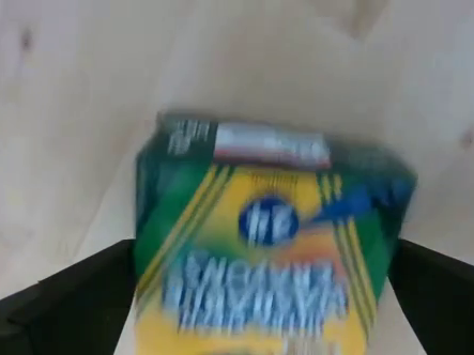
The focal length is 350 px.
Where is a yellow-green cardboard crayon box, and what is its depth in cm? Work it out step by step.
Position in the image: (271, 203)
Edges: (135, 249), (392, 254)
Span in pixels = √((392 - 135)² + (254 - 249)²) = 257 px
True span ≈ 6.8 cm
Distance from the camera = focal length × true span / span in pixels = 350 × 6.8 / 257 = 9.3 cm
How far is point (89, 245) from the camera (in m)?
0.12
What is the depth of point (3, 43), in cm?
9.9
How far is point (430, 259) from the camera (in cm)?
8.8
